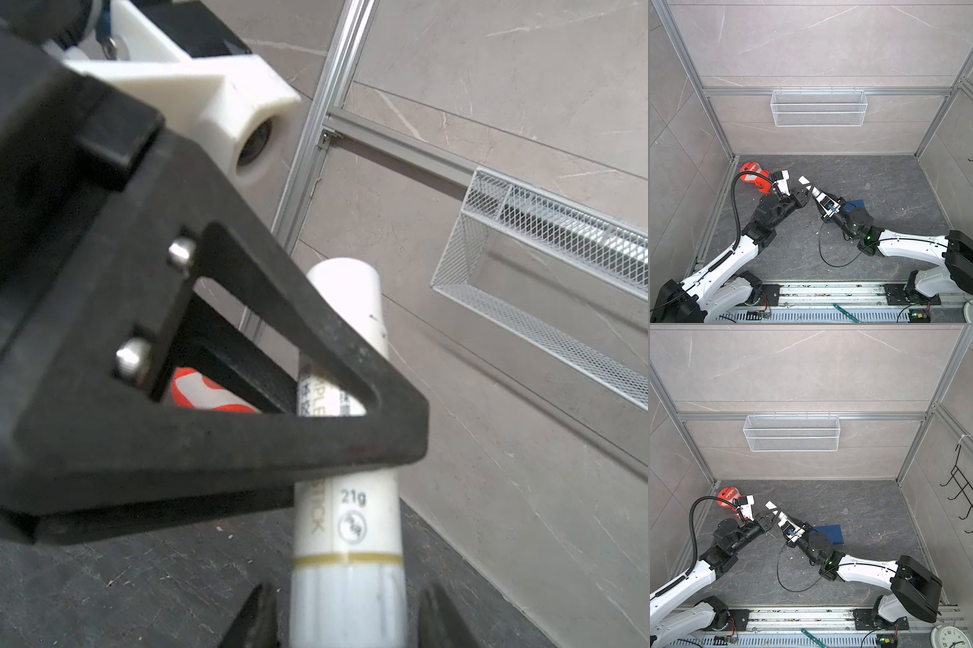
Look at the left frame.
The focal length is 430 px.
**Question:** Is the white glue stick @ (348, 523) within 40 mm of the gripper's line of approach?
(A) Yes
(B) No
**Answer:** A

